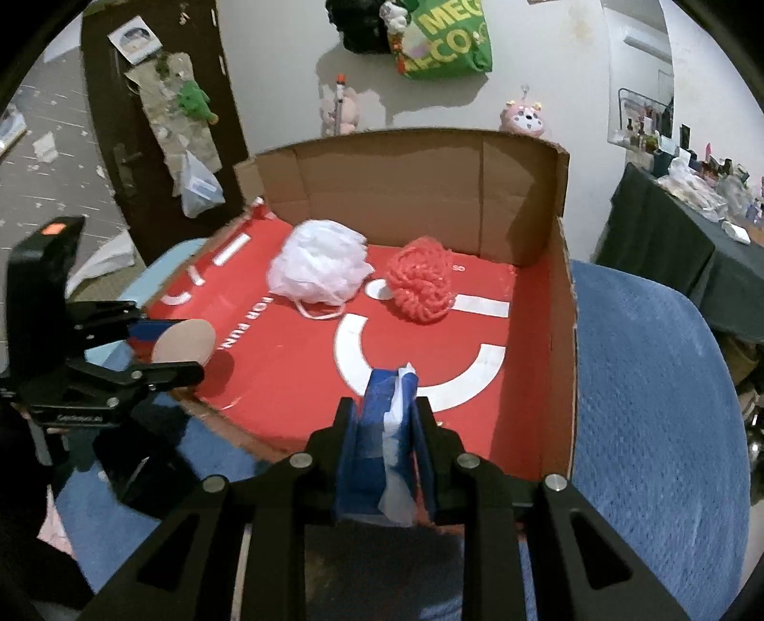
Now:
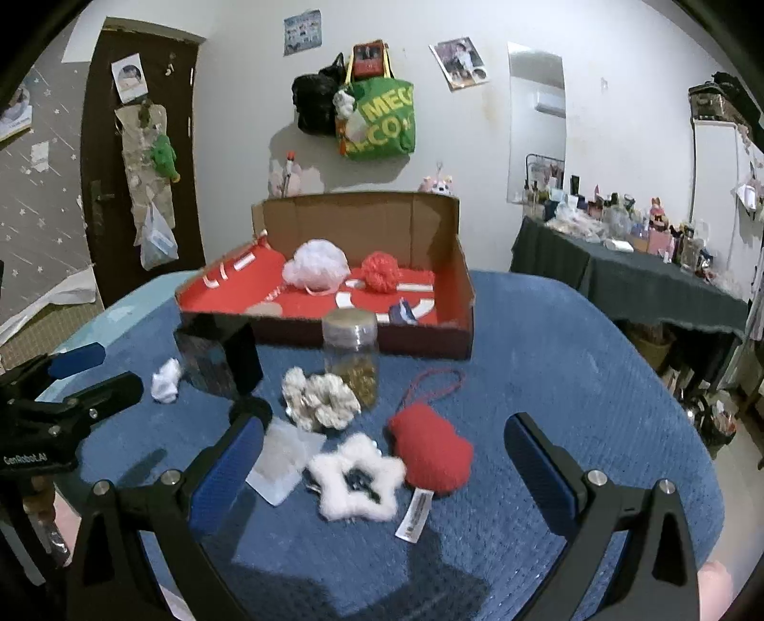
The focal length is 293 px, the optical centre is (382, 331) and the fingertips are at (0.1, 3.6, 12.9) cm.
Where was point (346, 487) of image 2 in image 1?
out of view
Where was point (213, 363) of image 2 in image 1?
[134, 483]
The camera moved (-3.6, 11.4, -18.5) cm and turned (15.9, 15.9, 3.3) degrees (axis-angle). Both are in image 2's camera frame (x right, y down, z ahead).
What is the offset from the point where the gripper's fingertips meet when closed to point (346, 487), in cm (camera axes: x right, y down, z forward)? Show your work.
Match in image 1: out of view, so can't triangulate
Depth by eye ≈ 16.0 cm
Right of the camera ≈ -2.2 cm
Down from the camera ≈ 9.5 cm
Offset = (right, down, depth) - fingertips = (-2.2, 9.5, 16.0) - (0.1, 3.6, 12.9) = (-2.3, 5.9, 3.1) cm
Between the fingers? no
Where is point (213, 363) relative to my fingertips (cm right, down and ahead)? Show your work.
Match in image 1: (134, 483)
Lens distortion: too large to triangulate
Depth by eye ≈ 21.9 cm
Right of the camera ≈ -14.5 cm
Down from the camera ≈ 2.7 cm
Offset = (right, down, depth) - fingertips = (-14.5, 2.7, 21.9) - (0.1, 3.6, 12.9) = (-14.6, -0.9, 9.0) cm
Between the fingers? no
